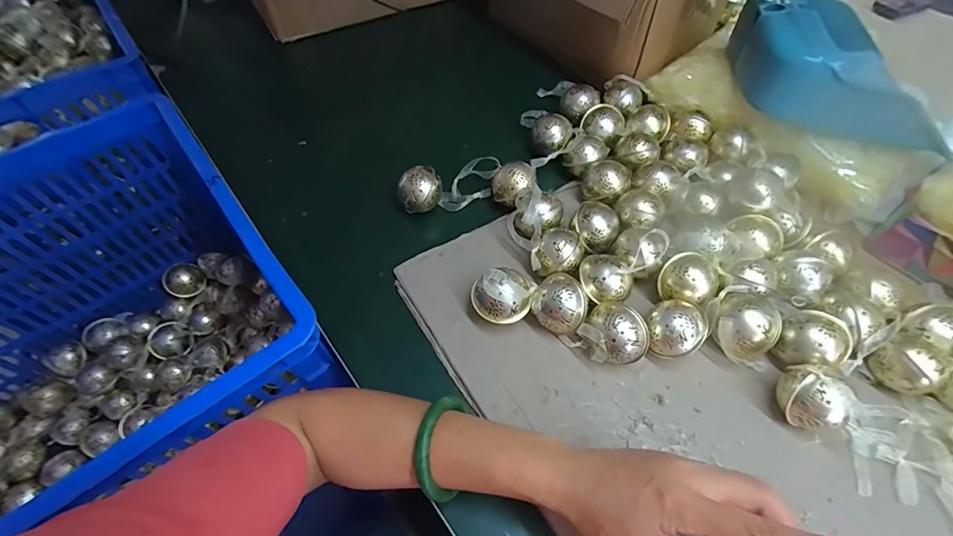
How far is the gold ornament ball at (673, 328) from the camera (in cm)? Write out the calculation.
Edge pixels: (648, 328), (708, 328)
Physical size ~ 5.9 cm
Size in pixels = 708 - 648 = 60 px
Focal length ~ 430 px
Distance = focal length * physical size / size in pixels = 430 * 5.9 / 60 = 42.3 cm
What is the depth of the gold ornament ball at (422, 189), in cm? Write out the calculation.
Edge pixels: (419, 165), (419, 213)
Physical size ~ 6.0 cm
Size in pixels = 213 - 165 = 48 px
Distance = focal length * physical size / size in pixels = 430 * 6.0 / 48 = 53.8 cm
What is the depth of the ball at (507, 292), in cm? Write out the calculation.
Edge pixels: (470, 294), (534, 294)
Physical size ~ 6.4 cm
Size in pixels = 534 - 470 = 64 px
Distance = focal length * physical size / size in pixels = 430 * 6.4 / 64 = 43.0 cm
